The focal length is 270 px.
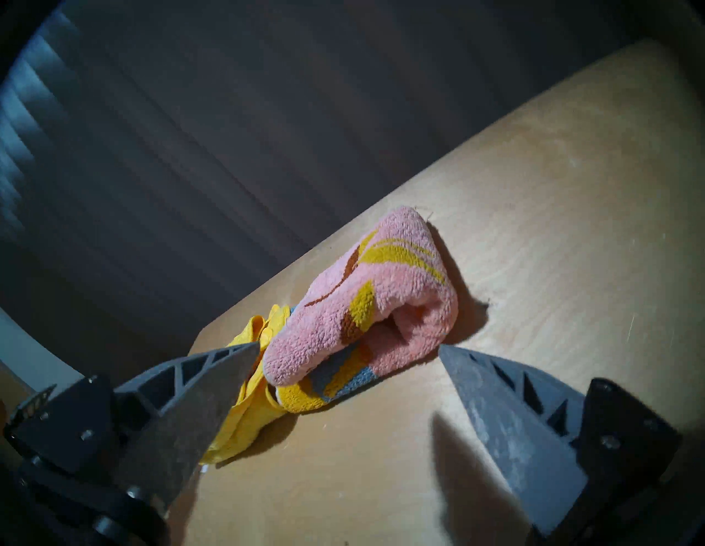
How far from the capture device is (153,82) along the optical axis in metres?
0.789

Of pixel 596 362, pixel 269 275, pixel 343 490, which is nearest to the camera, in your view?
pixel 596 362

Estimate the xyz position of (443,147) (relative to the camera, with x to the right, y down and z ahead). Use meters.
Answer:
(0.321, -0.419, 0.872)

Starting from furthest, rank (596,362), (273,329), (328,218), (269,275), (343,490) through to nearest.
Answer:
(269,275) → (328,218) → (273,329) → (343,490) → (596,362)

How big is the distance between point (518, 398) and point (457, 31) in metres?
0.941

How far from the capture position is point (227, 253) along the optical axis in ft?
4.150

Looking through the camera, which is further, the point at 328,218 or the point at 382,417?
the point at 328,218

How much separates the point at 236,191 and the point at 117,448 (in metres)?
1.144

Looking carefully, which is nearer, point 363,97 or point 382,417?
point 382,417

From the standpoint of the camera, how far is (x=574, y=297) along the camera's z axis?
0.152 metres

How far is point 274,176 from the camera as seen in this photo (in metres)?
1.003

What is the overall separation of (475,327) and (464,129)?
33.62 inches

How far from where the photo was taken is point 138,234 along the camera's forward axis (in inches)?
48.62

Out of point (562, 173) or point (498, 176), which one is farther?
point (498, 176)

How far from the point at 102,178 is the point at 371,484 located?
5.134 feet

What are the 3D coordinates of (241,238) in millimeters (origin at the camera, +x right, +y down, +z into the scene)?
(-490, -150, 1202)

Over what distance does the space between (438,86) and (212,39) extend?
28.49 inches

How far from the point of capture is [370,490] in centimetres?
16.4

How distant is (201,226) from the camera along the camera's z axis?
117.9 cm

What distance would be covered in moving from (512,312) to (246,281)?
1.367m

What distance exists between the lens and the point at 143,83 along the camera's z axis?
787 millimetres

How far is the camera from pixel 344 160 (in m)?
0.937

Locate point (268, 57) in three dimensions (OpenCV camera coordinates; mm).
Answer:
(-246, -658, 737)
